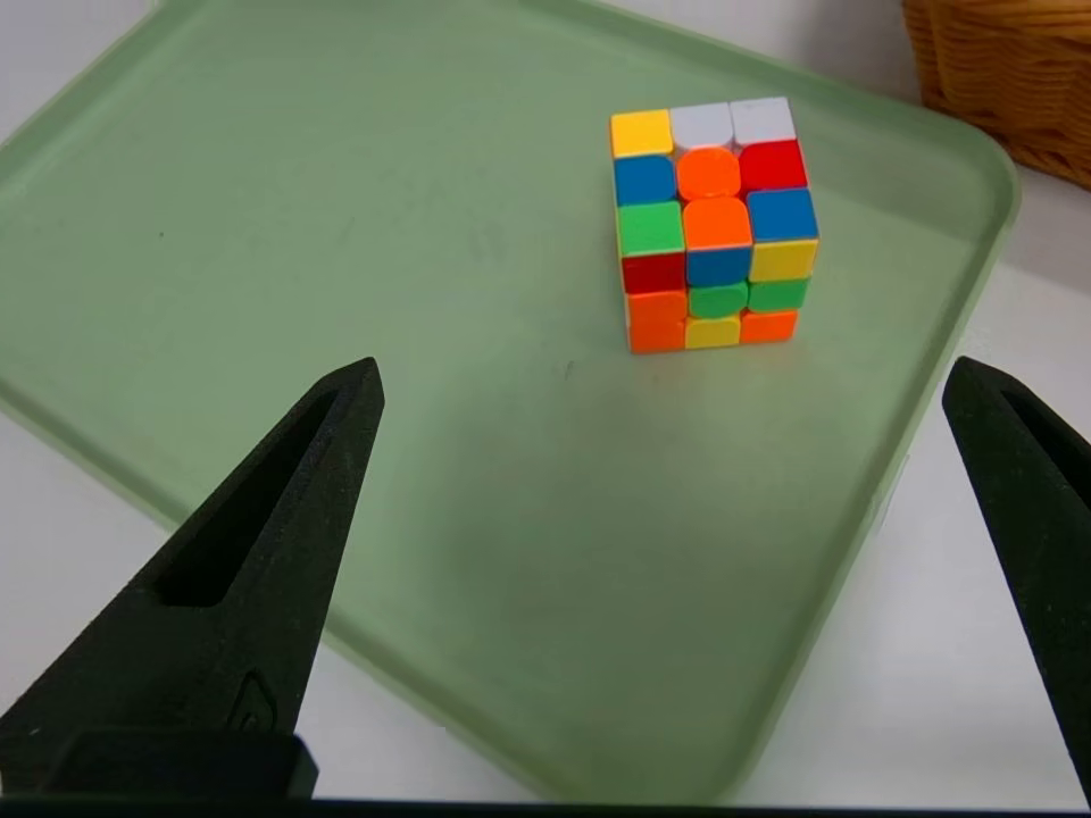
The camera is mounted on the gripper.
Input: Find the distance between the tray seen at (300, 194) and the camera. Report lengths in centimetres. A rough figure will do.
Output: roughly 30 cm
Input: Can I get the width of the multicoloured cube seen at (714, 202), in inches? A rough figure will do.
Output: roughly 2 in
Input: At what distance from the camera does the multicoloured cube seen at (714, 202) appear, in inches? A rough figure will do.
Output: roughly 8 in
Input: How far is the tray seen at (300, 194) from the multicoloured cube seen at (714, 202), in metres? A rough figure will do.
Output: roughly 0.18 m
